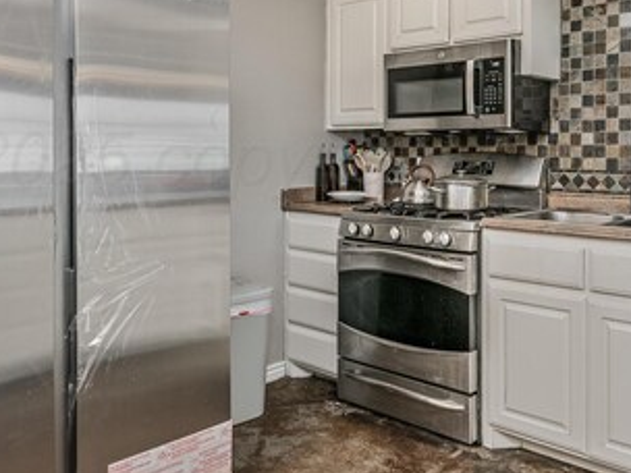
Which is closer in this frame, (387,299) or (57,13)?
(57,13)

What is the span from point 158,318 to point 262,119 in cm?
163

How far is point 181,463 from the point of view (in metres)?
2.18

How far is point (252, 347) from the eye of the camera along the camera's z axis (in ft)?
10.0

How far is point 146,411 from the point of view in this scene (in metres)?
2.09

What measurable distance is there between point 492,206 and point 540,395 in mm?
997

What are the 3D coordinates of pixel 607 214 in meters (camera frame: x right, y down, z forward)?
(1.29, -0.09, 2.70)

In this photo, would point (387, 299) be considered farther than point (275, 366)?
No

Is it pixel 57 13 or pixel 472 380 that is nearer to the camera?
pixel 57 13

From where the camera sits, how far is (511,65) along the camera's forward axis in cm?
273

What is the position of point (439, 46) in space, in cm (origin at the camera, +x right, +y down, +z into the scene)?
(60, -93, 305)

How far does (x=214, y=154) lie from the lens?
2.14m

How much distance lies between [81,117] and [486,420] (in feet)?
5.96

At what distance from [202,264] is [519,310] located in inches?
46.0

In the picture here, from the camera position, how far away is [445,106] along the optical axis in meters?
3.01

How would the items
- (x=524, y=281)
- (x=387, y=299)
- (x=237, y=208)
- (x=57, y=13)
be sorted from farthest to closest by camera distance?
(x=237, y=208) > (x=387, y=299) > (x=524, y=281) > (x=57, y=13)

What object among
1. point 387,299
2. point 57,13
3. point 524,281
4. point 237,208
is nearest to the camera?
point 57,13

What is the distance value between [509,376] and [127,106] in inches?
65.4

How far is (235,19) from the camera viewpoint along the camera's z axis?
3279 mm

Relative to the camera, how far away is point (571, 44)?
2841 mm

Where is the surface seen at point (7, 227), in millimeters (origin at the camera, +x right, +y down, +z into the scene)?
(-751, -35, 1818)

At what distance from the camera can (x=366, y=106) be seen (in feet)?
11.4

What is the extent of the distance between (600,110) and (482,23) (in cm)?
68
